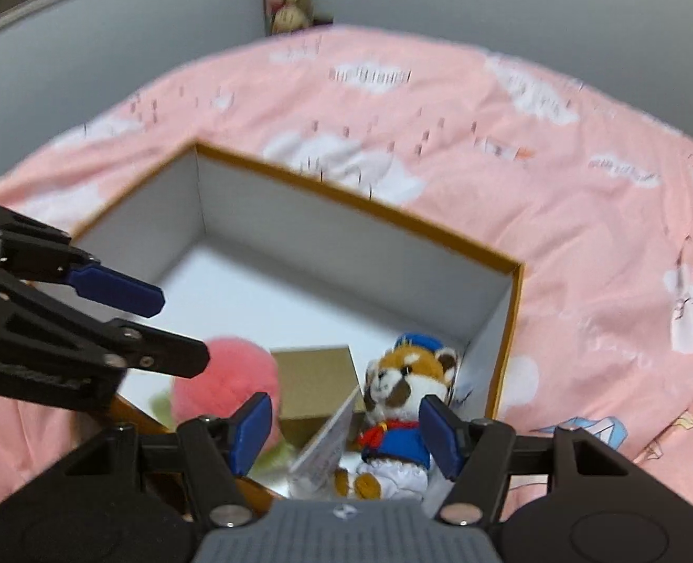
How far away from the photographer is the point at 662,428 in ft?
0.673

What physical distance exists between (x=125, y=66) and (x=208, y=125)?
1.200 metres

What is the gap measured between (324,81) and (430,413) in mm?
735

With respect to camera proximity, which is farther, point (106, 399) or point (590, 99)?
point (590, 99)

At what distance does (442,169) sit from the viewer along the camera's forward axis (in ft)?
1.528

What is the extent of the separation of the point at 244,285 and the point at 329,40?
3.261 feet

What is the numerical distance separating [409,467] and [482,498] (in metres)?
0.183

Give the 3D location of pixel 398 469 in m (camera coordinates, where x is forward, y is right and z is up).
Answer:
(0.223, 0.032, -0.116)

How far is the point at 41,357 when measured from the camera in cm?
8.3

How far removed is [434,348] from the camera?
280 mm

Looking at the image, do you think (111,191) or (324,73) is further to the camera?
(324,73)

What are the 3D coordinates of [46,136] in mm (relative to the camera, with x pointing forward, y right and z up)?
(1084, -1122, 572)

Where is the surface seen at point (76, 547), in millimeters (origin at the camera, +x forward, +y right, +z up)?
(37, -40, -38)

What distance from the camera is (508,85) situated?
71.4 centimetres

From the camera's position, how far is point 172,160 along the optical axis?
0.299 meters

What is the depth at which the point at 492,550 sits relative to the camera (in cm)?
4.1

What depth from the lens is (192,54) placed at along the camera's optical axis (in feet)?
5.169

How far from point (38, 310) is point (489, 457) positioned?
0.136 metres

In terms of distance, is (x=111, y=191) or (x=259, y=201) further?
(x=111, y=191)

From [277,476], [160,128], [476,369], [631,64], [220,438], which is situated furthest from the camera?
[631,64]

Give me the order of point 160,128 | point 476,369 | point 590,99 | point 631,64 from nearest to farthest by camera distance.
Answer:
1. point 476,369
2. point 160,128
3. point 590,99
4. point 631,64

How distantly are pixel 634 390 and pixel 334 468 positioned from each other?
0.764 feet

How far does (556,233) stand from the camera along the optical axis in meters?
0.356
